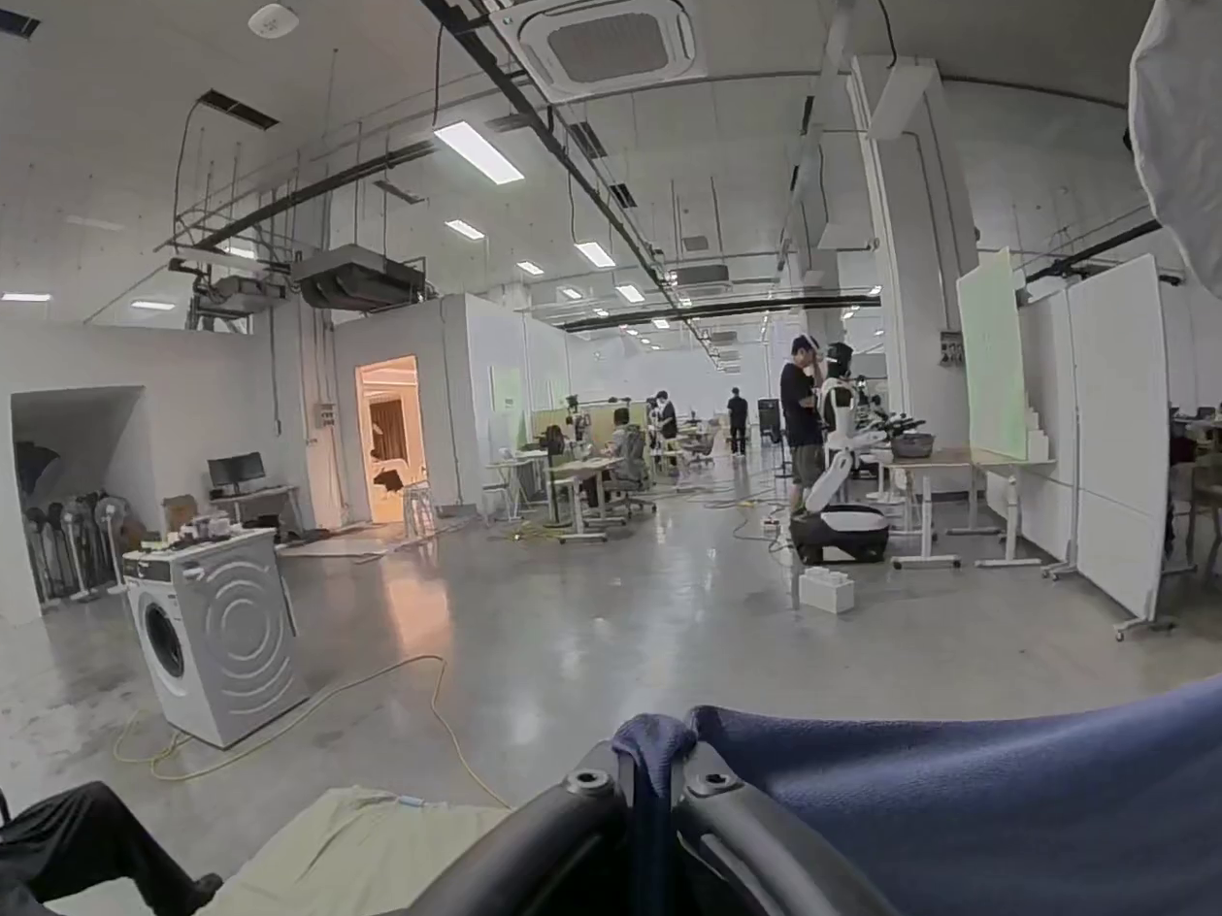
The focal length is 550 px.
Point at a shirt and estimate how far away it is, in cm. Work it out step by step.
Position in the image: (797, 417)
Opposite edges: (791, 362), (805, 444)
Size in the image = sqrt((805 - 791)**2 + (444 - 362)**2) = 83 px
Physical size ~ 64.3 cm
Depth = focal length * physical size / size in the image = 550 * 64.3 / 83 = 426.1 cm
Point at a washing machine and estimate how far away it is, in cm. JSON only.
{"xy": [208, 608], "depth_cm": 174.4}
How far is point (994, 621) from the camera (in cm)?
250.4
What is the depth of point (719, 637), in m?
2.86
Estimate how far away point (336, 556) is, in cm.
551.1
